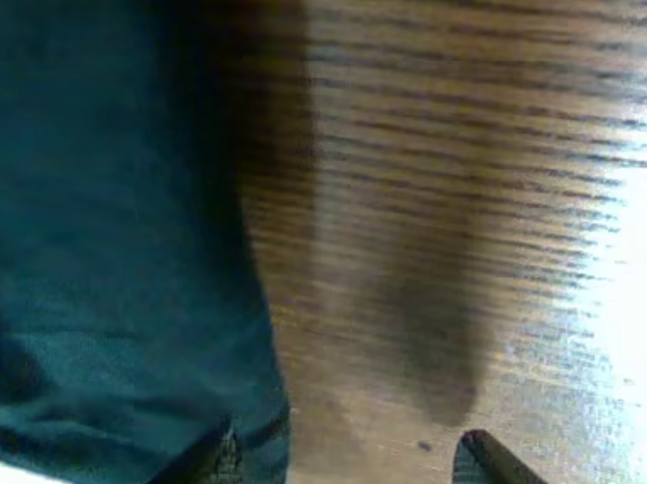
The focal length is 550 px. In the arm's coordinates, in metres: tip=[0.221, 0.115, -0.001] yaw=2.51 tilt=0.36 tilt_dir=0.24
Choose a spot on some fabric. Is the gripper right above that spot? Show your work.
Fabric: pixel (39, 327)
Where the gripper would land: (360, 399)
Gap right in the image ≈ -0.056 m
Gap up in the image ≈ 0.014 m
Image right, in the arm's axes = (cos(yaw), sin(yaw)) = (cos(2.51), sin(2.51)) = (-0.807, 0.590)
Image up, in the arm's axes = (-sin(yaw), cos(yaw)) = (-0.590, -0.807)
Move = gap right * image right + gap up * image up = -0.056 * (-0.807, 0.590) + 0.014 * (-0.590, -0.807) = (0.037, -0.044) m
Goal = tip + move = (0.221, 0.115) + (0.037, -0.044) = (0.258, 0.071) m
Length of the move = sqrt(0.037^2 + (-0.044)^2) = 0.057 m
Lined up (within 0.02 m)? 0.057 >= 0.02, so no
